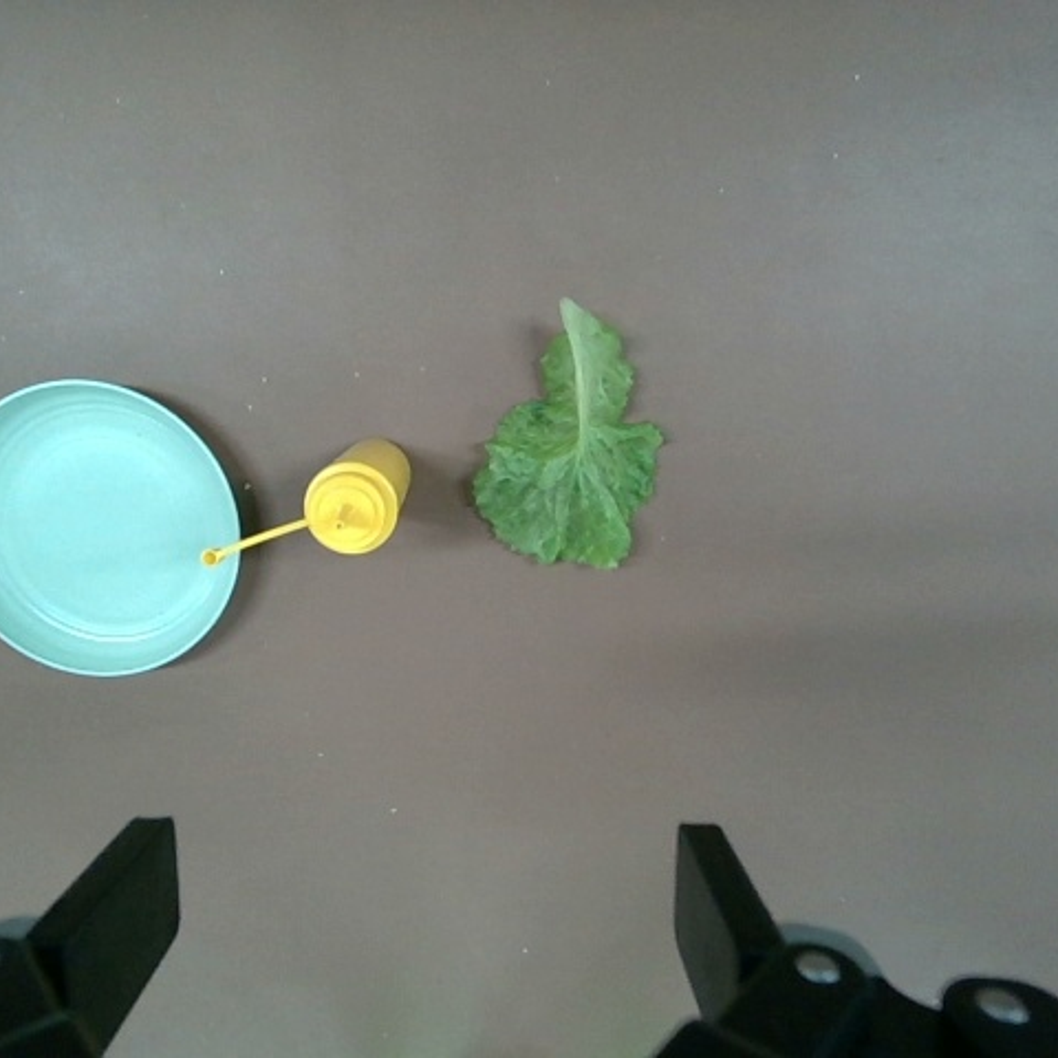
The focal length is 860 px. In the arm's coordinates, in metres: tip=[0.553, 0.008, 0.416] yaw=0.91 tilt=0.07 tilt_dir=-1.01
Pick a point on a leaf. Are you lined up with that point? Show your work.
Leaf: pixel (569, 450)
Spot straight below the gripper: (482, 513)
Gap right in the image ≈ 0.057 m
Gap up in the image ≈ 0.043 m
Image right, in the arm's axes = (cos(yaw), sin(yaw)) = (cos(0.91), sin(0.91)) = (0.614, 0.790)
Image up, in the arm's axes = (-sin(yaw), cos(yaw)) = (-0.790, 0.614)
Move = gap right × image right + gap up × image up = 0.057 × (0.614, 0.790) + 0.043 × (-0.790, 0.614) = (0.001, 0.071) m
Target = tip + move = (0.553, 0.008) + (0.001, 0.071) = (0.554, 0.079) m
Length of the move = √(0.001² + 0.071²) = 0.071 m
Lined up (within 0.02 m)? 0.071 ≥ 0.02, so no
